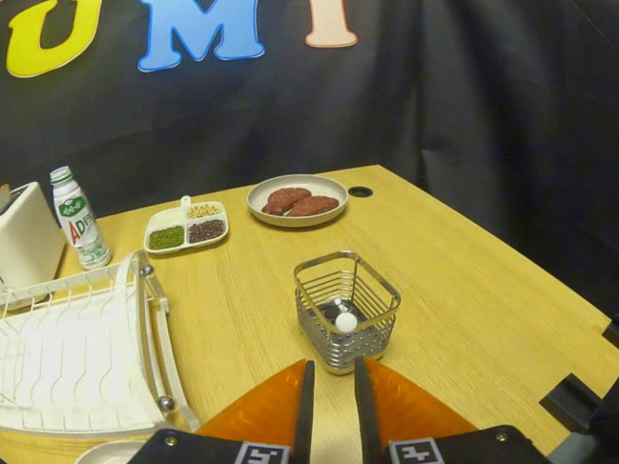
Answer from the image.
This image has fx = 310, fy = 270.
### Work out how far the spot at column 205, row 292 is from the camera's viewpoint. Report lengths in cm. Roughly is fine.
41 centimeters

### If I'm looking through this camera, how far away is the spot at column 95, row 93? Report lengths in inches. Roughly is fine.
23 inches

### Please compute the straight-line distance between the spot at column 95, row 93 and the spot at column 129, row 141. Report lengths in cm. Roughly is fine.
19 centimeters

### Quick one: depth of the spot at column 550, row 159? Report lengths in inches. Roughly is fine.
25 inches

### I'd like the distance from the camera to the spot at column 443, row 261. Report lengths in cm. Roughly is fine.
44 centimeters

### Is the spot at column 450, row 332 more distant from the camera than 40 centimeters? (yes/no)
No

